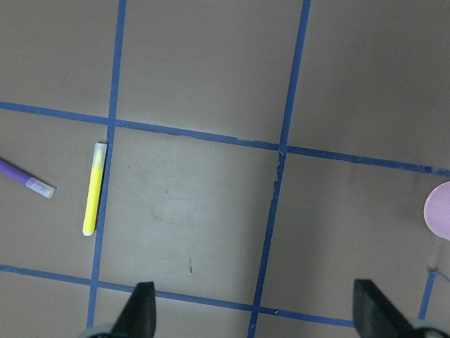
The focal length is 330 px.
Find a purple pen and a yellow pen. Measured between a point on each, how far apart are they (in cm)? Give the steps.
Purple pen: at (8, 169), depth ≈ 45.6 cm
Yellow pen: at (89, 222), depth ≈ 46.3 cm
Difference in the image plane ≈ 13.4 cm
Depth difference = 46.3 − 45.6 = 0.7 cm
Straight-line distance = √(difference in the image plane² + depth difference²) = √(13.4² + 0.7²) = 13.4 cm
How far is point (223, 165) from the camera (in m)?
0.456
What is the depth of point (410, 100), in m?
0.436
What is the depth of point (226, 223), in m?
0.467
